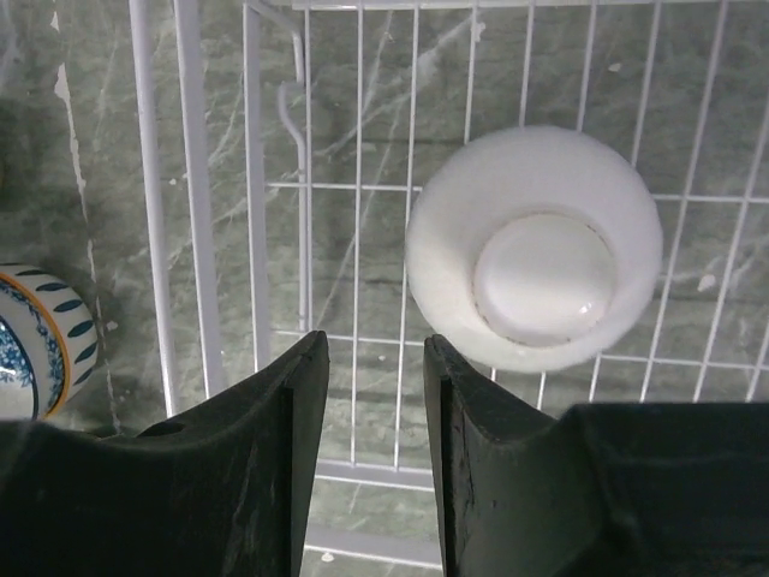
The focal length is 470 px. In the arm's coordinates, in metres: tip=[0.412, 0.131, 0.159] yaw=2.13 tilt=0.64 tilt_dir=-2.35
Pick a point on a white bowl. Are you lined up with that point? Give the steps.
White bowl: pixel (535, 235)
Going straight down, the gripper lands at: (409, 290)
Gap right in the picture ≈ 0.049 m
Gap up in the picture ≈ 0.027 m
Picture right, in the arm's axes = (cos(yaw), sin(yaw)) = (cos(2.13), sin(2.13)) = (-0.531, 0.848)
Picture up, in the arm's axes = (-sin(yaw), cos(yaw)) = (-0.848, -0.531)
Move = gap right * picture right + gap up * picture up = 0.049 * (-0.531, 0.848) + 0.027 * (-0.848, -0.531) = (-0.049, 0.027) m
Target = tip + move = (0.412, 0.131) + (-0.049, 0.027) = (0.363, 0.158) m
Distance to move = sqrt((-0.049)^2 + 0.027^2) = 0.056 m
Lined up (within 0.02 m)? 0.056 >= 0.02, so no
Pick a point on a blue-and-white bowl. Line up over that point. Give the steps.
Blue-and-white bowl: pixel (49, 345)
Going straight down, the gripper lands at: (409, 290)
Gap right in the picture ≈ -0.223 m
Gap up in the picture ≈ -0.054 m
Picture right, in the arm's axes = (cos(yaw), sin(yaw)) = (cos(2.13), sin(2.13)) = (-0.531, 0.848)
Picture up, in the arm's axes = (-sin(yaw), cos(yaw)) = (-0.848, -0.531)
Move = gap right * picture right + gap up * picture up = -0.223 * (-0.531, 0.848) + (-0.054) * (-0.848, -0.531) = (0.164, -0.160) m
Target = tip + move = (0.412, 0.131) + (0.164, -0.160) = (0.576, -0.029) m
Distance to move = sqrt(0.164^2 + (-0.160)^2) = 0.229 m
Lined up already (within 0.02 m)? 0.229 >= 0.02, so no
